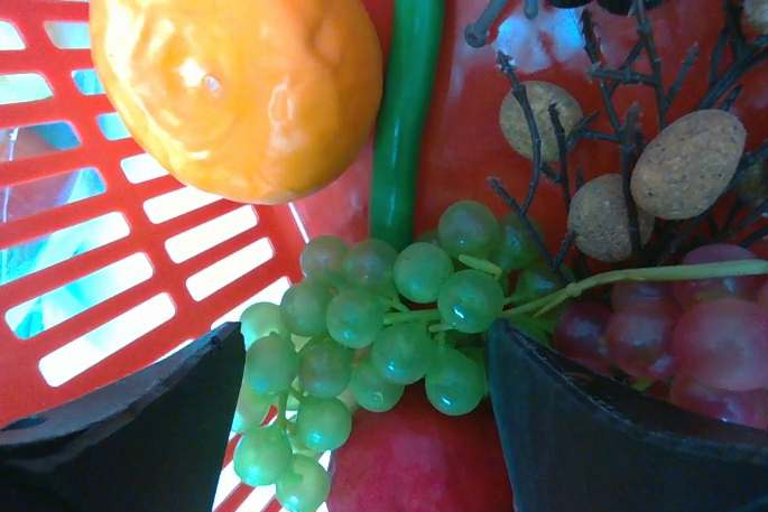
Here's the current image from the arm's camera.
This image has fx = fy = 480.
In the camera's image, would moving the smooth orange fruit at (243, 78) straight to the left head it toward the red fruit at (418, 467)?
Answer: no
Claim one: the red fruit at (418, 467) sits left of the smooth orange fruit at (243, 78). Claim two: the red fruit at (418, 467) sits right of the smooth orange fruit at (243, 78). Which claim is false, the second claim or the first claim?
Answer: the first claim
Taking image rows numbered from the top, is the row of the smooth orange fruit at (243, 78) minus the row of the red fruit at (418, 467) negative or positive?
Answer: negative
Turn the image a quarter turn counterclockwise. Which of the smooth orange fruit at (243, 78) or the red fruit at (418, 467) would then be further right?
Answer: the red fruit
